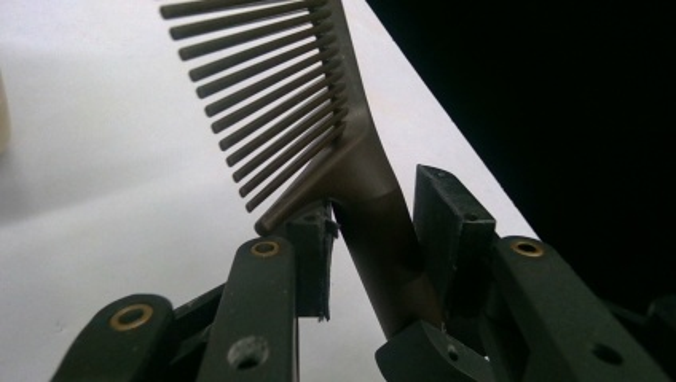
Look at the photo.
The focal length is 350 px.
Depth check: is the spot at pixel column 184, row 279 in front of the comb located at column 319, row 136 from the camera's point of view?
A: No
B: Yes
A: No
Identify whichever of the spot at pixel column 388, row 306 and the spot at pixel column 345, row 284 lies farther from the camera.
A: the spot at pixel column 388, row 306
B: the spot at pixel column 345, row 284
B: the spot at pixel column 345, row 284
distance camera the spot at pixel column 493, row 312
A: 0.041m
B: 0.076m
B: 0.076m
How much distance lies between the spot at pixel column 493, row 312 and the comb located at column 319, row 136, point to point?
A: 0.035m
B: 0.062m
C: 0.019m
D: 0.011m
B: 0.062m
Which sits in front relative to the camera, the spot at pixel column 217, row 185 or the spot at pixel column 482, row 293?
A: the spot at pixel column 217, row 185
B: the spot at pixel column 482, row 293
B: the spot at pixel column 482, row 293
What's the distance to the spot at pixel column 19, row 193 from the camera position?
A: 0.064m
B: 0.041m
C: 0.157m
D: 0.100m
C: 0.157m
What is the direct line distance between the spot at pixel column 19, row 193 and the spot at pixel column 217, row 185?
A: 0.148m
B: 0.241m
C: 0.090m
C: 0.090m
